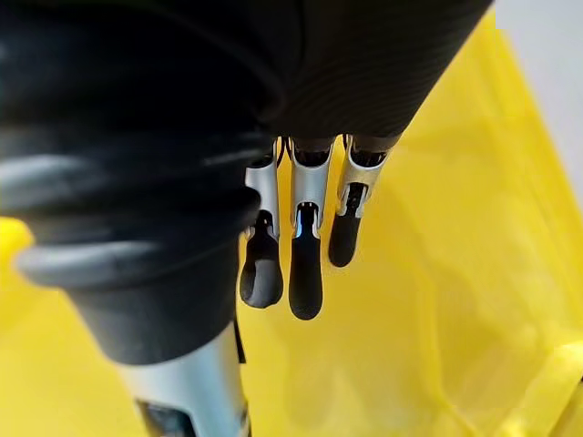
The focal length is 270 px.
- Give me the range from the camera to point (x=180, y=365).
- roughly 6.3 cm
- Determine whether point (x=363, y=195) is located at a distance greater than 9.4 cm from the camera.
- yes
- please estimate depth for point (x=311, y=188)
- roughly 12.1 cm
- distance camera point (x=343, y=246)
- roughly 13.9 cm
